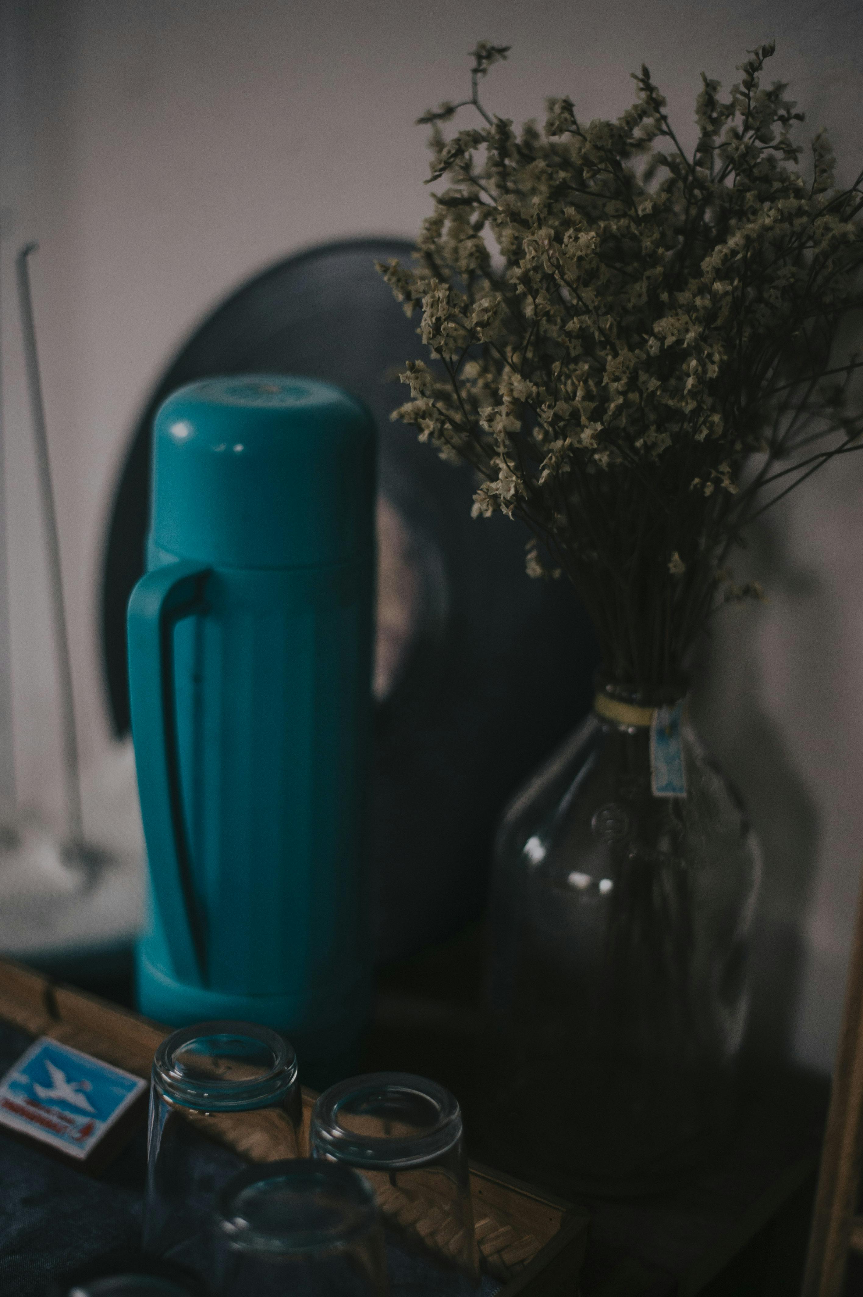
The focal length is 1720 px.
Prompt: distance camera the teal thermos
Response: approx. 681 mm

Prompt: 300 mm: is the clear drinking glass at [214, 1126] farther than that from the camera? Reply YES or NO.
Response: YES

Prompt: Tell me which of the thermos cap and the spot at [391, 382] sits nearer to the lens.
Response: the thermos cap

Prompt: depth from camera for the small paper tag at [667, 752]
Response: approx. 680 mm

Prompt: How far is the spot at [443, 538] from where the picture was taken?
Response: approx. 795 mm

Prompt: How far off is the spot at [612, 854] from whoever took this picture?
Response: approx. 688 mm

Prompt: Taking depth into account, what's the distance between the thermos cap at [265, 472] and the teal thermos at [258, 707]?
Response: approx. 94 mm

